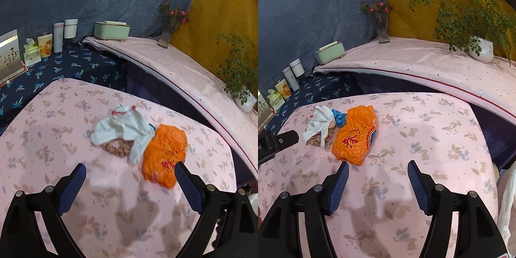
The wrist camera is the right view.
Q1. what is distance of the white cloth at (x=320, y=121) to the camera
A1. Roughly 26.0cm.

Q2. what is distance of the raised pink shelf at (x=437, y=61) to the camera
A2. Roughly 41.6cm.

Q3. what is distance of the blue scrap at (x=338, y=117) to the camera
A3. Roughly 27.2cm.

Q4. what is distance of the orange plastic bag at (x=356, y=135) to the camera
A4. Roughly 23.4cm.

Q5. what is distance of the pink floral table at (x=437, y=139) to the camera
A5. Roughly 23.1cm.

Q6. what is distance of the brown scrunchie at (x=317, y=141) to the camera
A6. Roughly 24.4cm.

